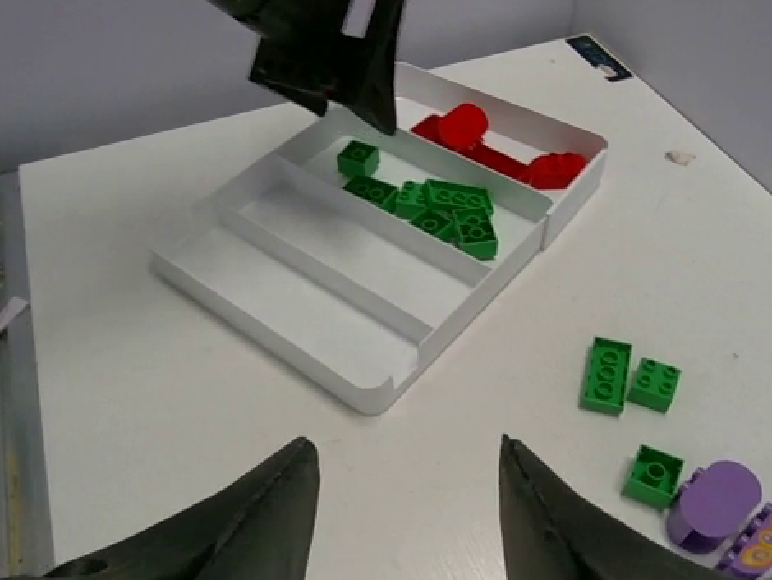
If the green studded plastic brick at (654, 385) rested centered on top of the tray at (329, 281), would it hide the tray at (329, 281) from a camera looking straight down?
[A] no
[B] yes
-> A
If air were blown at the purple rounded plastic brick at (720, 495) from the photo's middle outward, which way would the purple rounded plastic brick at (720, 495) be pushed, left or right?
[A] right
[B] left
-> A
